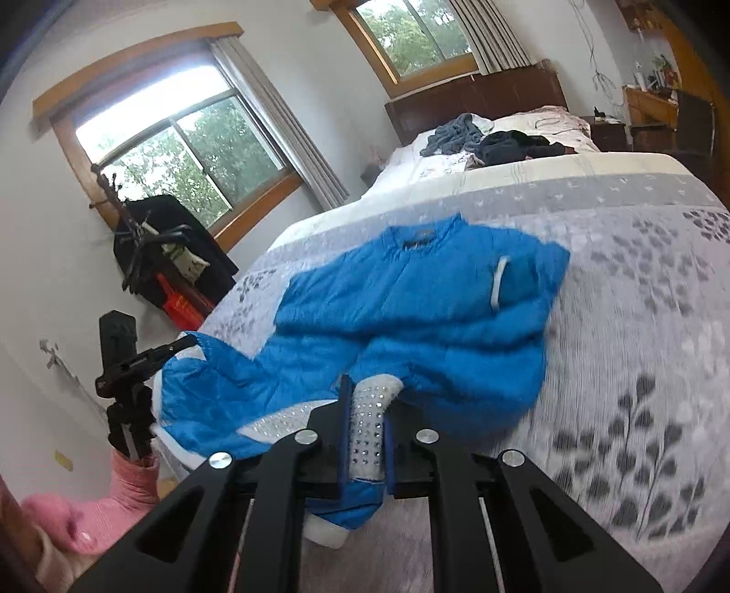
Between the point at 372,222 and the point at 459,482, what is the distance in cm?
70.5

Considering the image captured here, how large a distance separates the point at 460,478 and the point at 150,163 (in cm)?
213.1

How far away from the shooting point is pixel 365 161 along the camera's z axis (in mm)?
2847

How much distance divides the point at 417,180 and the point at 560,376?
1.83m

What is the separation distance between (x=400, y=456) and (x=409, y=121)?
3.07 metres

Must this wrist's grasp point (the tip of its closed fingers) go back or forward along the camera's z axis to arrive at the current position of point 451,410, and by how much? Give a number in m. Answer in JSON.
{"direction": "forward", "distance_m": 0.124}

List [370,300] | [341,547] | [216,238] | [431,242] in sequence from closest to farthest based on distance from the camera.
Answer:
[341,547] → [370,300] → [431,242] → [216,238]

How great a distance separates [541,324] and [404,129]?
2.93 metres

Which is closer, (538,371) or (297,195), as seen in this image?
(538,371)

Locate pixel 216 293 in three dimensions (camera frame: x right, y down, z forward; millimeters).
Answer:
(-835, -101, 1419)

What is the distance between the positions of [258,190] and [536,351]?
2.20m

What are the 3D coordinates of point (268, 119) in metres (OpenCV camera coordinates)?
(-0.761, -1.521, 1.756)

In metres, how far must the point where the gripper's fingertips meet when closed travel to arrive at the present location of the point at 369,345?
0.24

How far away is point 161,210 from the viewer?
109.3cm

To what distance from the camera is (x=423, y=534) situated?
19.1 cm

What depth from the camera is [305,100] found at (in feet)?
6.82

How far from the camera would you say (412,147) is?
2287 millimetres

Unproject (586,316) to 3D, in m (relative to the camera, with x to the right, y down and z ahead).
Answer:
(0.253, 0.007, 0.246)

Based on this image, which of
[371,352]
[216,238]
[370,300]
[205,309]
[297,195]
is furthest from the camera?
[297,195]

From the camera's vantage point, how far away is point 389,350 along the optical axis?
0.34 meters

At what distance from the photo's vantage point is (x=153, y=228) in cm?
107.5

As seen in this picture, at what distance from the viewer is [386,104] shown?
2341 mm

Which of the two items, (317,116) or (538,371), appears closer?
(538,371)

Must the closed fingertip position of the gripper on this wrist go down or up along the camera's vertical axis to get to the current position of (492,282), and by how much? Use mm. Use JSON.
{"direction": "up", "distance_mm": 70}

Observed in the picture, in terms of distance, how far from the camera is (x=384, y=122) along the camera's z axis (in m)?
2.55

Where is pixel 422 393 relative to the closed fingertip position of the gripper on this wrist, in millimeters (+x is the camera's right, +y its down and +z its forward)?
(58, 48, 146)

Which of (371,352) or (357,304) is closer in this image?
(371,352)
